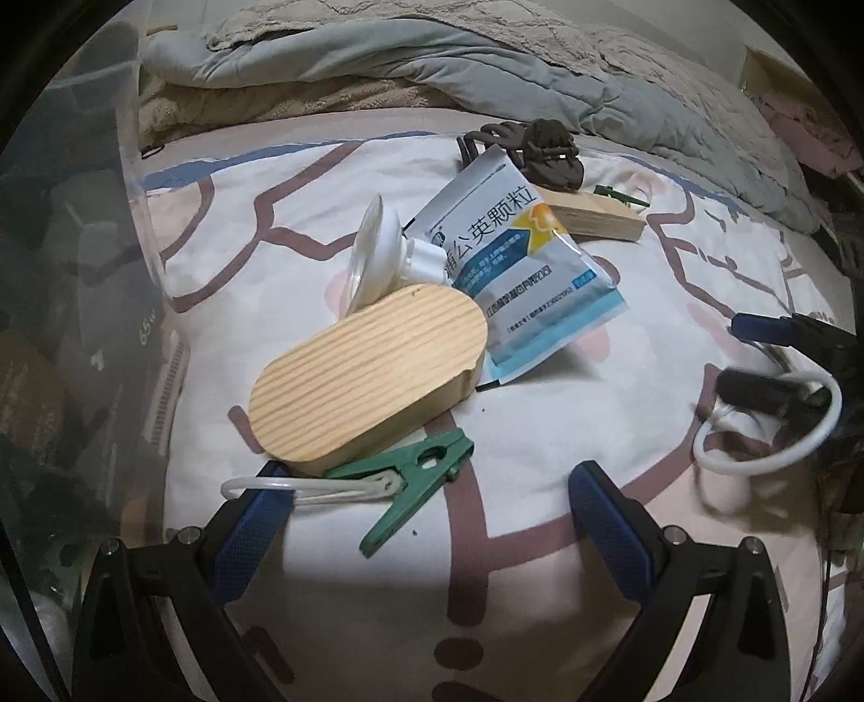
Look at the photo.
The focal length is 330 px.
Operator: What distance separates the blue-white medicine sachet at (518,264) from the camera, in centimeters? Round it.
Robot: ~12 cm
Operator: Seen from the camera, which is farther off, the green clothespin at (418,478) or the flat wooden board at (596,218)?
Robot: The flat wooden board
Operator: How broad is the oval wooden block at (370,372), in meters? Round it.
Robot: ~0.05 m
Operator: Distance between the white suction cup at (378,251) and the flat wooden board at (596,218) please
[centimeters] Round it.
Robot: ~14 cm
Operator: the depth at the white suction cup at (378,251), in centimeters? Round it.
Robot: ~11 cm
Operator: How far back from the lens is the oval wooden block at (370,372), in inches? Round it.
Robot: ~4 in
